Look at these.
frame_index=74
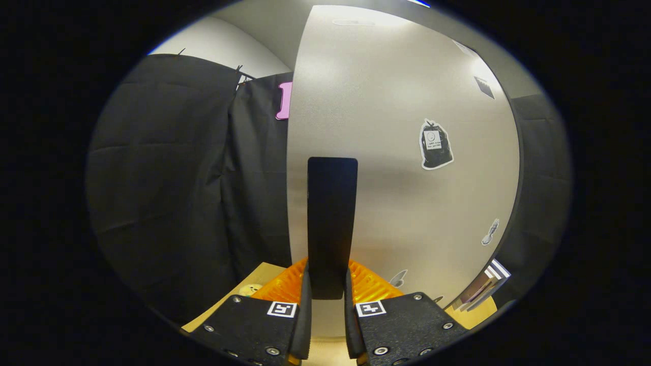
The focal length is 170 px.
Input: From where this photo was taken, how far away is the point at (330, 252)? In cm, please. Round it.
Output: It's roughly 12 cm from the lens.
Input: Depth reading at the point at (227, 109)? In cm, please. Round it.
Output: That's 94 cm.
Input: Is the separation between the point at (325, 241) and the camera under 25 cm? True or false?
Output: true
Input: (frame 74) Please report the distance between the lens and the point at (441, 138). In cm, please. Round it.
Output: Around 14 cm.
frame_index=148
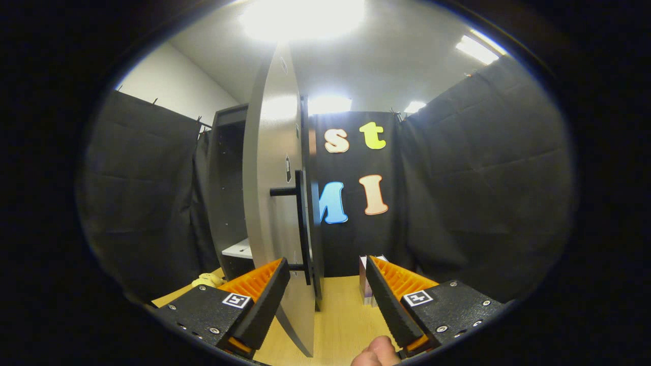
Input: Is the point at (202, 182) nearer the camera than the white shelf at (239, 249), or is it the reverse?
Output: Should be the white shelf at (239, 249).
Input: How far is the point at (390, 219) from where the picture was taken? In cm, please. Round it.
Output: The camera is 104 cm from the point at (390, 219).
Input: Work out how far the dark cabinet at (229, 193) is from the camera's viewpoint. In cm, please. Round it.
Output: Roughly 61 cm.
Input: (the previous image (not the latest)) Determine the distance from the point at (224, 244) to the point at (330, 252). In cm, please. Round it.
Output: That's roughly 116 cm.
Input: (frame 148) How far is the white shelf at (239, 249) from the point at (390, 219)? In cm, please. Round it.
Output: Around 90 cm, point to point.
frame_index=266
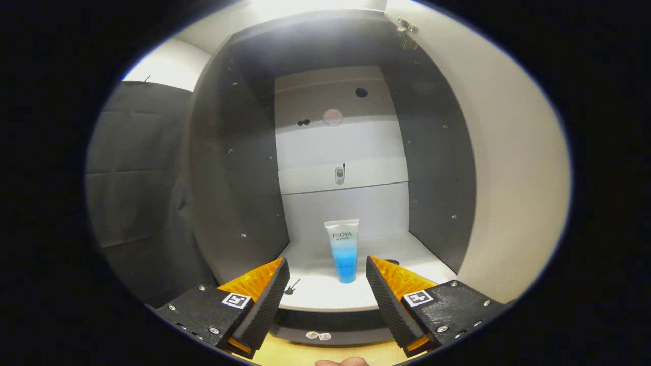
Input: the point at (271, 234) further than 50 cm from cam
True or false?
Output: false
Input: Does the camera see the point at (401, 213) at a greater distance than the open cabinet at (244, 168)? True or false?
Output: true
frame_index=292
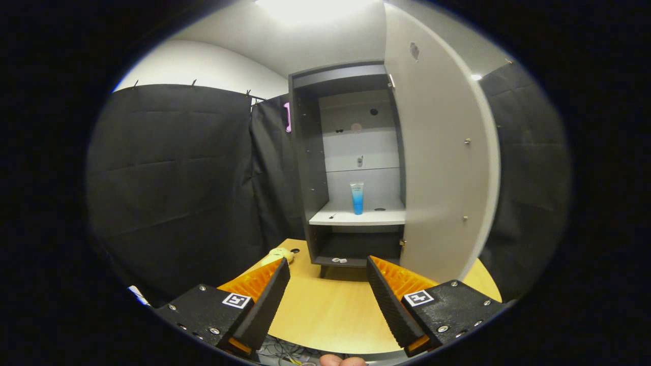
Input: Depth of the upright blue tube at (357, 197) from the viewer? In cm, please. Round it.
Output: It's about 59 cm away.
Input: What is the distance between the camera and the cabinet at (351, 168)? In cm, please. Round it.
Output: The cabinet at (351, 168) sits about 76 cm away.
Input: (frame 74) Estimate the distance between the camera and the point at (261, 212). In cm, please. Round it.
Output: Estimated at 99 cm.
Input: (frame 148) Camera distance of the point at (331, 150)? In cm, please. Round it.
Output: 115 cm, roughly.
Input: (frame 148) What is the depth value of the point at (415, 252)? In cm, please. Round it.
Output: About 90 cm from the camera.
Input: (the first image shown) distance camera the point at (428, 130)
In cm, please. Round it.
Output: It's roughly 14 cm from the lens.
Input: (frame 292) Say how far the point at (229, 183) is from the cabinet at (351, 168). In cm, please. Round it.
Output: That's roughly 83 cm.
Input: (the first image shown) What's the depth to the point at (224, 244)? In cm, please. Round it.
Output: Approximately 93 cm.
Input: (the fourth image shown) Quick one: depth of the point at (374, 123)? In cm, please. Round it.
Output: Its depth is about 70 cm.
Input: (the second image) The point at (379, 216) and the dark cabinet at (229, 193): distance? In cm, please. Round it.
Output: That's roughly 88 cm.
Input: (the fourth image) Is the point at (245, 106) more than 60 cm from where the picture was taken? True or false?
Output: true
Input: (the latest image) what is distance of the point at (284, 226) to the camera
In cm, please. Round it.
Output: The camera is 118 cm from the point at (284, 226).
